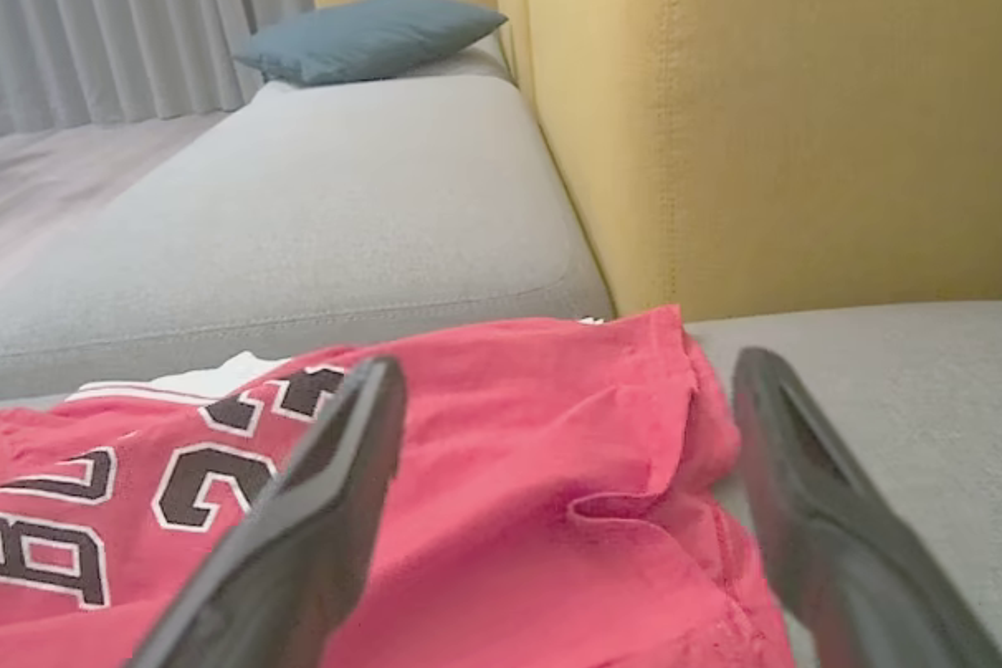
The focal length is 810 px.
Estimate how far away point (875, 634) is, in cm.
6.9
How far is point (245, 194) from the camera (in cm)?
83.9
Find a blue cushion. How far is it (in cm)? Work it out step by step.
Pixel: (367, 38)
Opposite edges: (254, 67), (491, 9)
Apparent size = √((491 − 254)² + (67 − 9)²) = 244 px
True size ≈ 52.7 cm
Distance = focal length × true size / apparent size = 810 × 52.7 / 244 = 174.9 cm
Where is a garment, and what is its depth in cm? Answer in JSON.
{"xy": [559, 630], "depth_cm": 25.5}
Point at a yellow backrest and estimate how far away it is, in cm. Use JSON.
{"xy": [787, 5], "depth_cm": 52.0}
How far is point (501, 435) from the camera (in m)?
0.345
